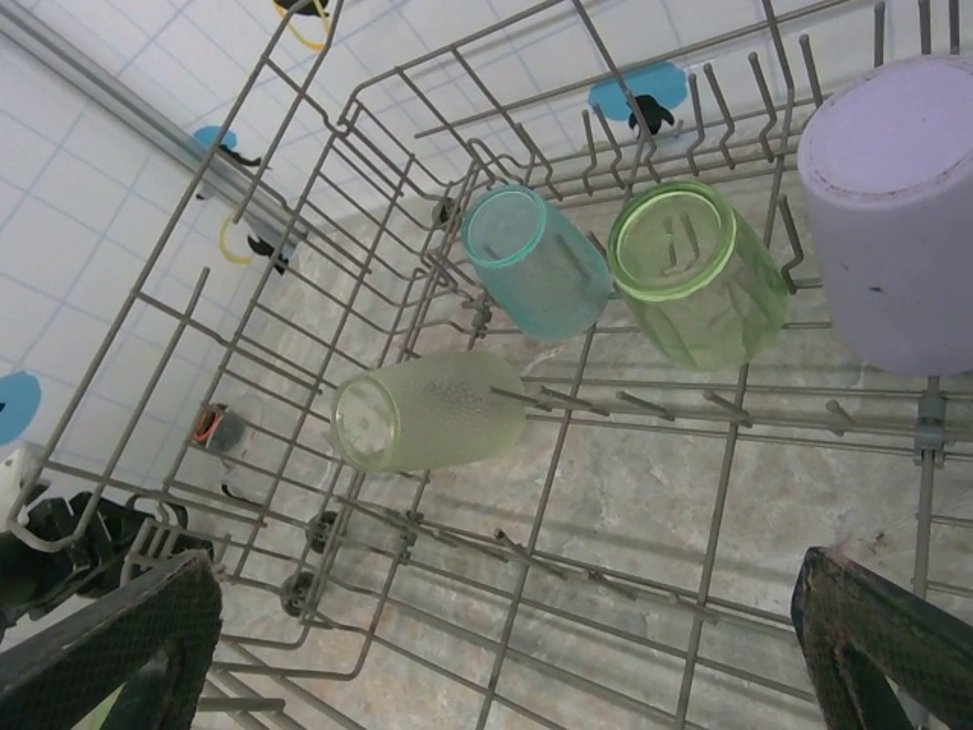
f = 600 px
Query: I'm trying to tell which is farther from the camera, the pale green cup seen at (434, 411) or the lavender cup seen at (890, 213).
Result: My answer is the pale green cup.
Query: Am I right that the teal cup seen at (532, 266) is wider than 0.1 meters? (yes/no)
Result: no
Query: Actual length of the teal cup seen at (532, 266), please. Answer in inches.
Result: I'd guess 4.5 inches.
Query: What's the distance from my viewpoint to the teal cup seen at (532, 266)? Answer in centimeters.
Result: Estimated at 34.6 centimeters.
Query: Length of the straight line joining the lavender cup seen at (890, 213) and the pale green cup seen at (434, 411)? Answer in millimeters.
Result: Estimated: 242 millimeters.
